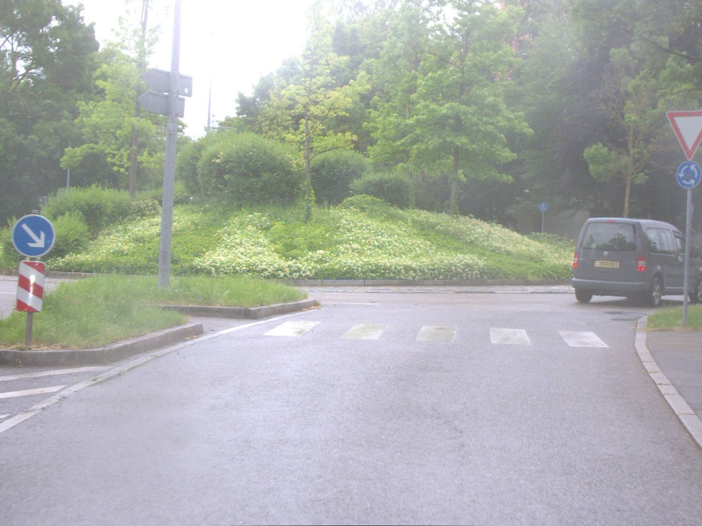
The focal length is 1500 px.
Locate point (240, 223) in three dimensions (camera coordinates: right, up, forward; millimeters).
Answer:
(-2950, 1036, 39978)

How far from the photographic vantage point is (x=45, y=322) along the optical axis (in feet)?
57.3

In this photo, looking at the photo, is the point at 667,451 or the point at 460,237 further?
the point at 460,237

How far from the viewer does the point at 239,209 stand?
135 feet

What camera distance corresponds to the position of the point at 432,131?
4330 centimetres

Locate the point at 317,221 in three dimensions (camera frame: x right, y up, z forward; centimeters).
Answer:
(-87, 108, 3933)

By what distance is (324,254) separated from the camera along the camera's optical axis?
37.2m

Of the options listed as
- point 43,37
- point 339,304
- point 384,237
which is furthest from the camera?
point 43,37

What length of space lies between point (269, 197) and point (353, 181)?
194 inches

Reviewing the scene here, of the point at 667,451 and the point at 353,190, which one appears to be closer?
the point at 667,451

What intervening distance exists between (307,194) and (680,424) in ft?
98.2

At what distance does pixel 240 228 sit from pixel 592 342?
765 inches

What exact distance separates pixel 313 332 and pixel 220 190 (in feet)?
69.4

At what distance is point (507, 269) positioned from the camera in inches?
1450

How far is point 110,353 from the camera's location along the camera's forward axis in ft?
50.7

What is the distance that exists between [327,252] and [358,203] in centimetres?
843

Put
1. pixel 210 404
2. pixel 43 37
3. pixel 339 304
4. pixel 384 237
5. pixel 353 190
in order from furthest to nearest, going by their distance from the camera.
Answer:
pixel 43 37 > pixel 353 190 > pixel 384 237 > pixel 339 304 > pixel 210 404

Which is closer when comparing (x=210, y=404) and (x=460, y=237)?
(x=210, y=404)

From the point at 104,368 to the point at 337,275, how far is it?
20028 mm

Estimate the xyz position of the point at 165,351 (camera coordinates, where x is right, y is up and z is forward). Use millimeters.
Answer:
(-2111, -1003, 17064)

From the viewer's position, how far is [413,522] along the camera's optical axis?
8.09m

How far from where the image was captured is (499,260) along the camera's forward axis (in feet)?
127

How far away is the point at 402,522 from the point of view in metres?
8.13
